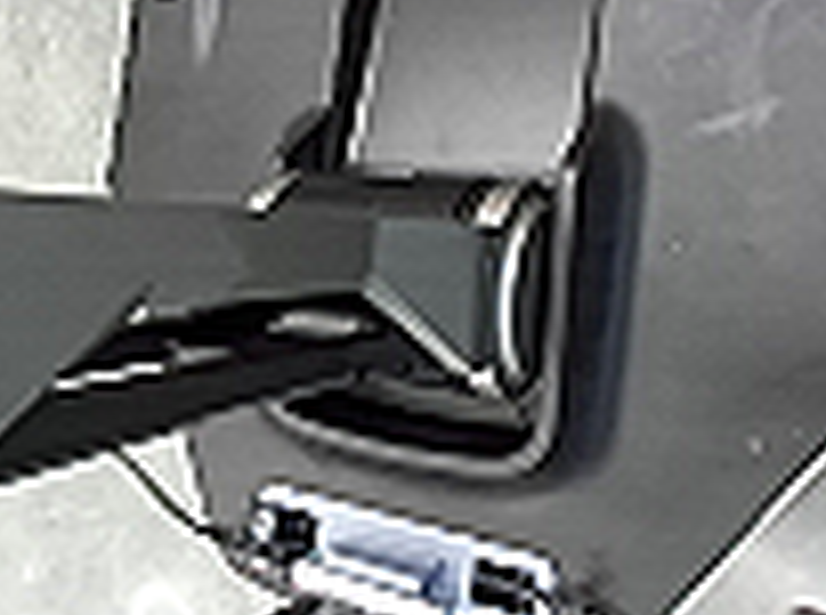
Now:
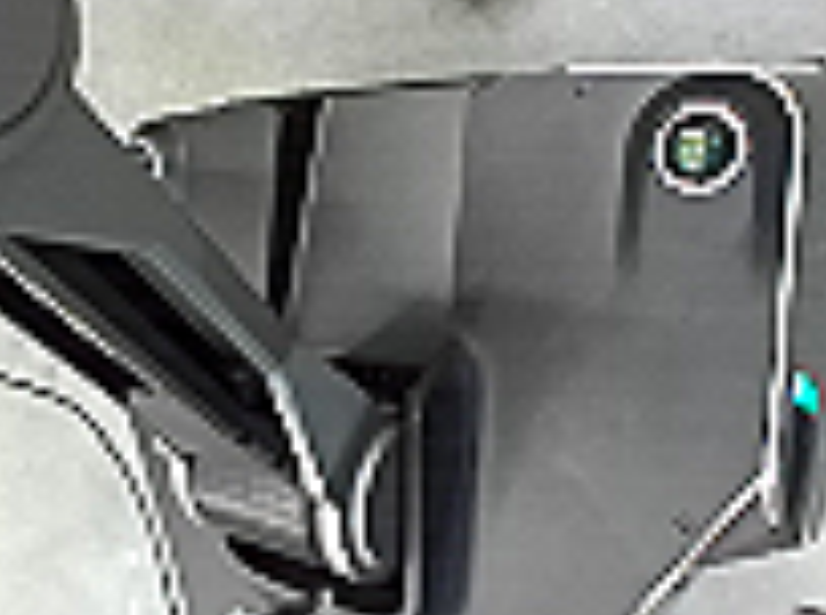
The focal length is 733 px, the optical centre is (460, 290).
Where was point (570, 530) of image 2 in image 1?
[764, 326]
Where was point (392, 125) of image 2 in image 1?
out of view
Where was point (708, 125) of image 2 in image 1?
out of view
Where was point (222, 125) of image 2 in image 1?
out of view
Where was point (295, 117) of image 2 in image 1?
out of view
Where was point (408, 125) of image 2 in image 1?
out of view
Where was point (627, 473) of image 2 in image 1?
out of view
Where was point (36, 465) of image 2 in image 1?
out of view
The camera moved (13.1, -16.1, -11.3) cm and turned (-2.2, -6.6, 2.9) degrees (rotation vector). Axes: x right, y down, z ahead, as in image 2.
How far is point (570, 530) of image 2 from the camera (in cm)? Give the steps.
Same point in image 1: (764, 326)
Lens distortion: small
Corrected for the turn = (764, 326) rotated by (2.2, 6.6, -2.9) degrees = (869, 281)
Disparity in x = 869 - 570 = 299 px
Pixels from centre = 869 - 460 = 409 px
Depth = (focal length * move right - pixels from centre * move ahead) / disparity = (733 * 13.1 - 409 * (-11.3)) / 299 = (9602.3 - (-4621.7)) / 299 = 14224 / 299 = 47.6 cm
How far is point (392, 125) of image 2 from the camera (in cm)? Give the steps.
Same point in image 1: out of view, so can't triangulate
Depth ≈ 63.1 cm
